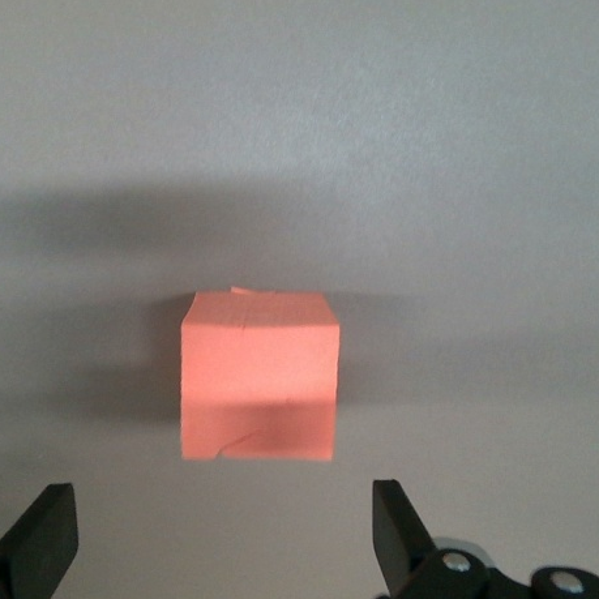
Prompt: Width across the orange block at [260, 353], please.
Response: Approximately 2.3 inches.

